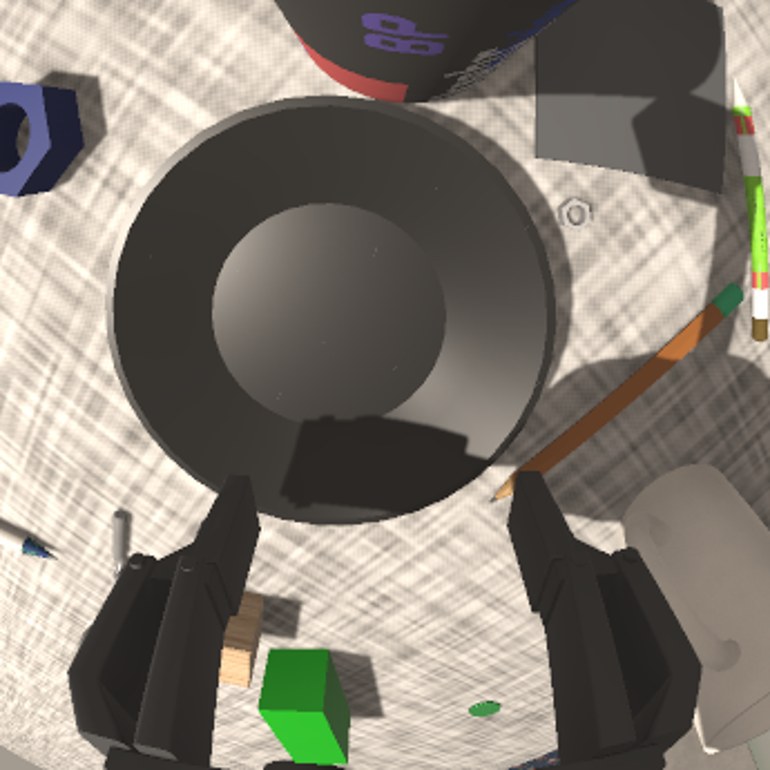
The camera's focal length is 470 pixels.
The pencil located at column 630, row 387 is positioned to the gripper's right.
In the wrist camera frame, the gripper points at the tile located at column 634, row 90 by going up.
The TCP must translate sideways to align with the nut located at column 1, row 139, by one hundred thirty-six millimetres left.
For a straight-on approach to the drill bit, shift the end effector one hundred twenty-seven millimetres left and fifty-seven millimetres down.
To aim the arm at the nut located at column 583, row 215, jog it sixty-four millimetres right and eighty-seven millimetres up.
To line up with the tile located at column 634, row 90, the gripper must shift right.
